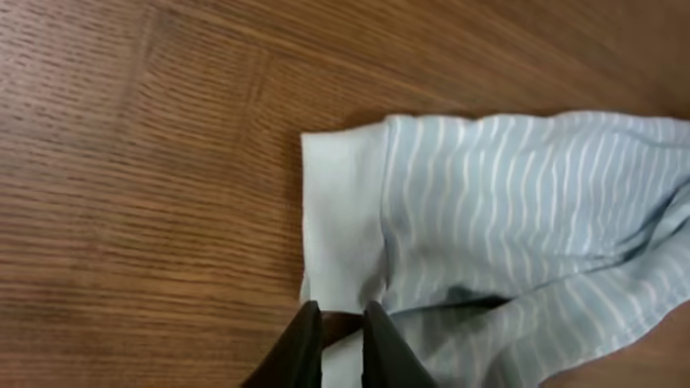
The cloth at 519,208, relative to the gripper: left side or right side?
Right!

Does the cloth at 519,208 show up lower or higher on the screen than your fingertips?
Higher.

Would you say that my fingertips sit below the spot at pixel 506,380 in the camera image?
No.

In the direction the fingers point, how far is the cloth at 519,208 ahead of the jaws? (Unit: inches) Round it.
3 in.

